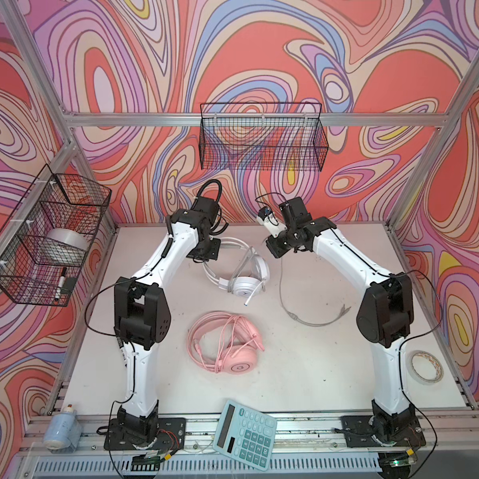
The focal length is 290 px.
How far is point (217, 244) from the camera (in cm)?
85.8
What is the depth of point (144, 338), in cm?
56.1
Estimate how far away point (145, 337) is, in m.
0.558
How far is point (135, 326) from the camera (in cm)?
55.4
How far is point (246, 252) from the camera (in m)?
0.921
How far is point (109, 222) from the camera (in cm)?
123.2
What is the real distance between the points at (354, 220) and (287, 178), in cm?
38.5
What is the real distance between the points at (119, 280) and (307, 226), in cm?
43.0
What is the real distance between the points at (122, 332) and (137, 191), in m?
0.731
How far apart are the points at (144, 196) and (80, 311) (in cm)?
48.9
